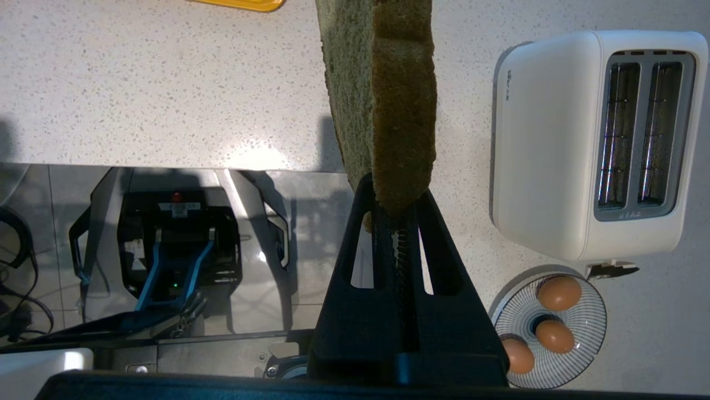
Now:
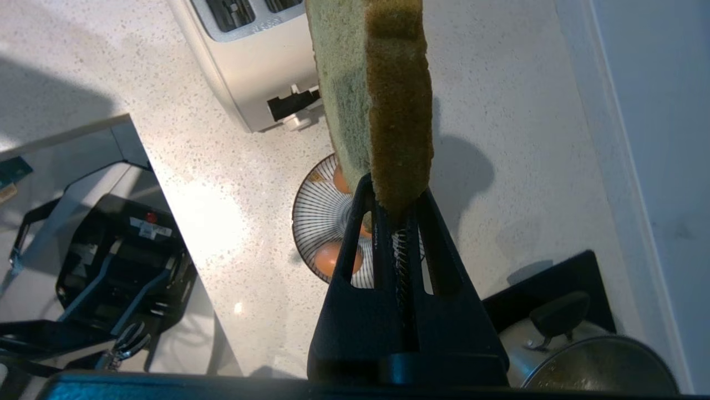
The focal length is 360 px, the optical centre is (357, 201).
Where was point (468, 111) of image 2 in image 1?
out of view
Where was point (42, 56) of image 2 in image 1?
out of view
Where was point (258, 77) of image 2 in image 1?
out of view
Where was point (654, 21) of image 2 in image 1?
out of view
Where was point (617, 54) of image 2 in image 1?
out of view
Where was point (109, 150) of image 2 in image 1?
hidden
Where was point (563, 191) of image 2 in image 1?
out of view
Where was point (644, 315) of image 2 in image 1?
out of view
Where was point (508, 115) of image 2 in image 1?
out of view
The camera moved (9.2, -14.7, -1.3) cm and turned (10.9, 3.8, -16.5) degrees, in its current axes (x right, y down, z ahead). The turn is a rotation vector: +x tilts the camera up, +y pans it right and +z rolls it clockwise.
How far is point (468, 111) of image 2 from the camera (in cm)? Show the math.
In image 1: out of view, so can't triangulate
Depth ≈ 49.3 cm
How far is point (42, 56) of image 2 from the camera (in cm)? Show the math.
In image 1: out of view, so can't triangulate
Depth ≈ 38.5 cm
